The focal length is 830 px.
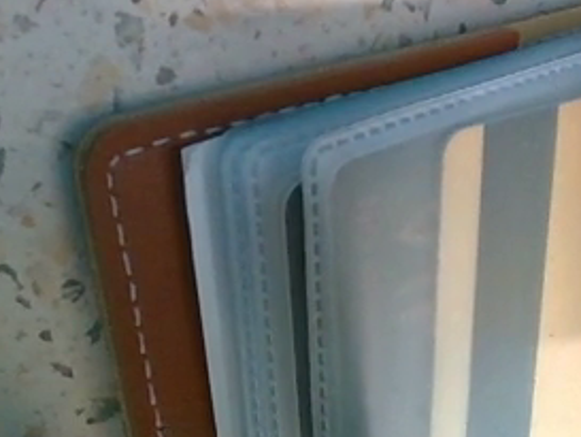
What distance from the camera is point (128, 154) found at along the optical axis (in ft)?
0.26

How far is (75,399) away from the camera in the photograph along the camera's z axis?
89 mm

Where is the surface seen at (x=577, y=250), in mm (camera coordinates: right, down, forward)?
(36, 4, 108)

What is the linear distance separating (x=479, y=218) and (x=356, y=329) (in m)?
0.02

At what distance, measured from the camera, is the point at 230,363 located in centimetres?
8.6

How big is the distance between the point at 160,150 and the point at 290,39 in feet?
0.07

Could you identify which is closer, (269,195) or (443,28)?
(269,195)

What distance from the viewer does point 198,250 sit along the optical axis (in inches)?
3.25

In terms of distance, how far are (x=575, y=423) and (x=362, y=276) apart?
0.05 meters

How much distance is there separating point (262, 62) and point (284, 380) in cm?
3.4

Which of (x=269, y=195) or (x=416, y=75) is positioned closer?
(x=269, y=195)

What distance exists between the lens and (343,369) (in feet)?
0.29

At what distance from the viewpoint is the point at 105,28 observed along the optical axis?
0.260ft

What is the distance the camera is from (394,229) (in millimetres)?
87

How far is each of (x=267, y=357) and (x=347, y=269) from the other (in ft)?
0.04

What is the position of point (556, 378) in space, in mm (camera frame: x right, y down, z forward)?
(35, 21, 114)

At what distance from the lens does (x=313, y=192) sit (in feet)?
0.26

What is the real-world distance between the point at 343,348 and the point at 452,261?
0.02 meters

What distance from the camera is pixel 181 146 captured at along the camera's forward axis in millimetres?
81

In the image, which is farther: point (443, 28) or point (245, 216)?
point (443, 28)

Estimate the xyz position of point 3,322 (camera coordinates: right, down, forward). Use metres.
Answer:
(-0.029, 0.011, 0.082)
